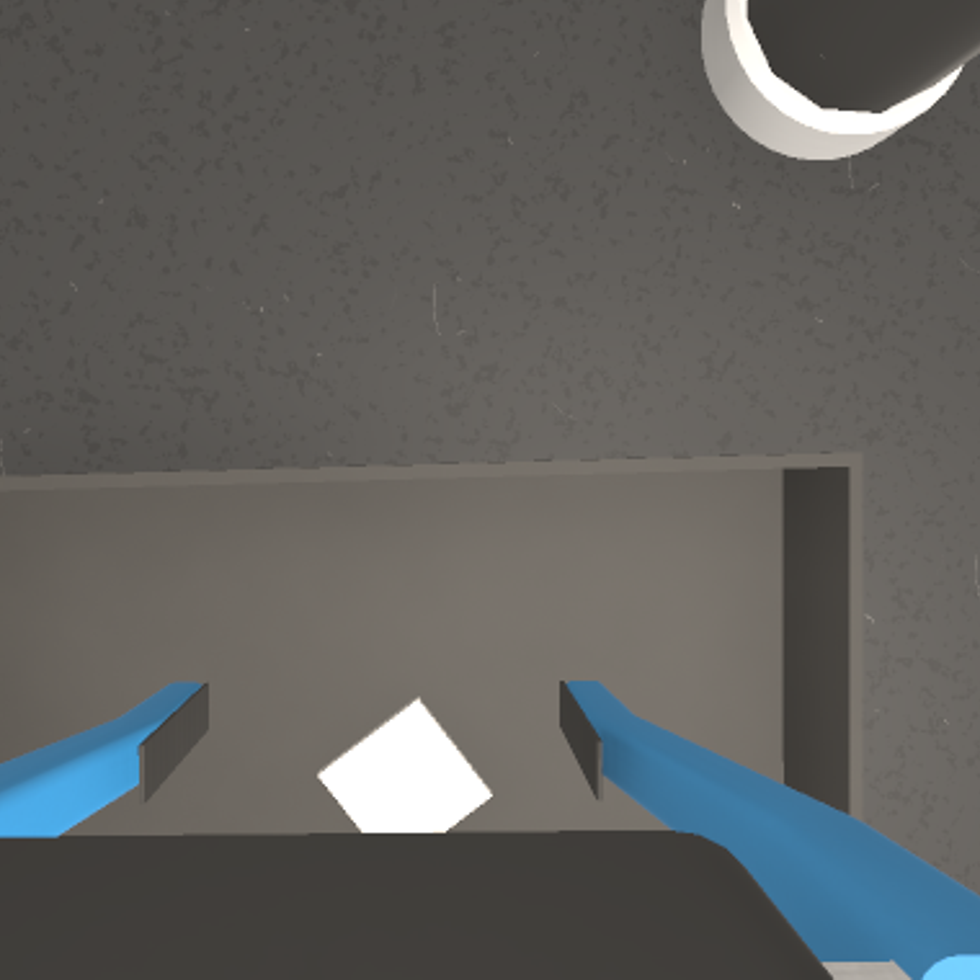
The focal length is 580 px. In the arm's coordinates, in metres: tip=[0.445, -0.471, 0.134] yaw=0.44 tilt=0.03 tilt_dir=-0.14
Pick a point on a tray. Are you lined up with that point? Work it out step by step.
Tray: at (382, 625)
Where the gripper would land: (397, 607)
Gap right in the picture ≈ -0.005 m
Gap up in the picture ≈ -0.006 m
Picture right, in the arm's axes = (cos(yaw), sin(yaw)) = (cos(0.44), sin(0.44)) = (0.905, 0.426)
Picture up, in the arm's axes = (-sin(yaw), cos(yaw)) = (-0.426, 0.905)
Move = gap right × picture right + gap up × picture up = -0.005 × (0.905, 0.426) + (-0.006) × (-0.426, 0.905) = (-0.002, -0.008) m
New position = tip + move = (0.445, -0.471) + (-0.002, -0.008) = (0.443, -0.479) m
Length of the move = √((-0.002)² + (-0.008)²) = 0.008 m
Lined up (within 0.02 m)? 0.008 < 0.02, so yes
